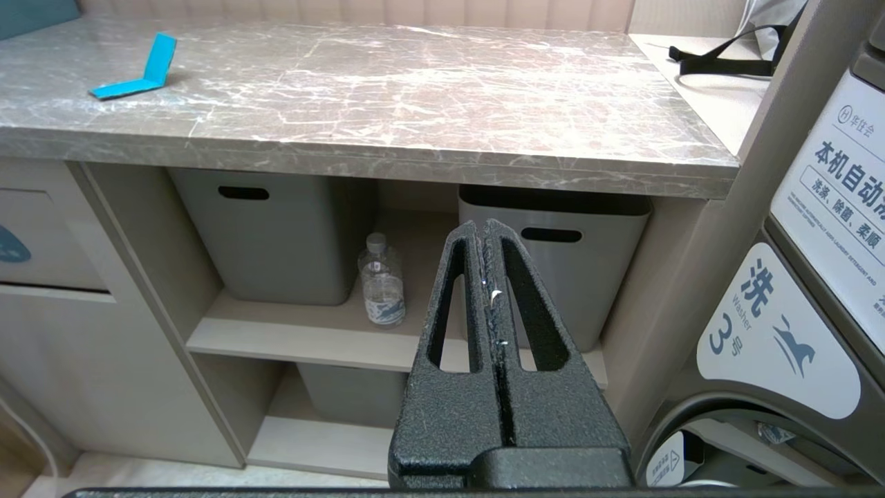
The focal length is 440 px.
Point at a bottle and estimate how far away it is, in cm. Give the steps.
Position in the image: (379, 258)
Edges: (362, 283), (401, 276)
Size in pixels = √((401 − 362)² + (283 − 276)²) = 40 px
Actual size ≈ 6.6 cm
Depth = focal length × actual size ÷ size in pixels = 440 × 6.6 ÷ 40 = 72.6 cm
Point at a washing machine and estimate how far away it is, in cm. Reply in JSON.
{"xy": [769, 417], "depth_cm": 32.5}
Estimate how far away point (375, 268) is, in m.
0.718
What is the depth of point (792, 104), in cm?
35.7
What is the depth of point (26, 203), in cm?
56.6
